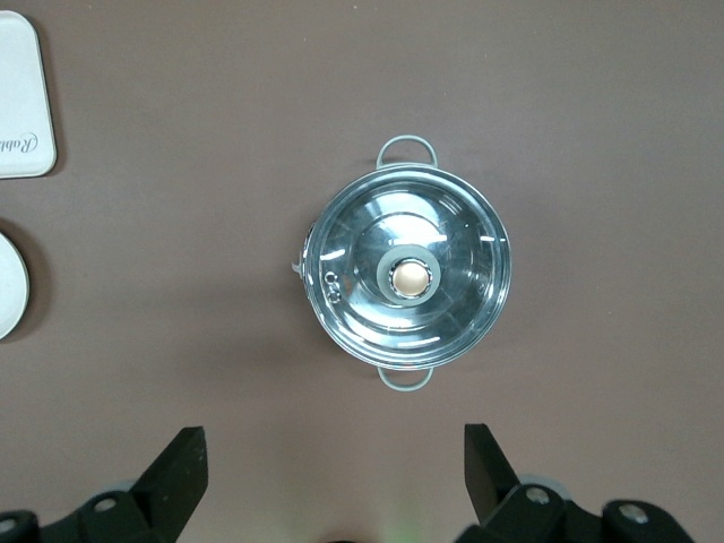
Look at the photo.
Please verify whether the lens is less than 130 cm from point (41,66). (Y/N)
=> Y
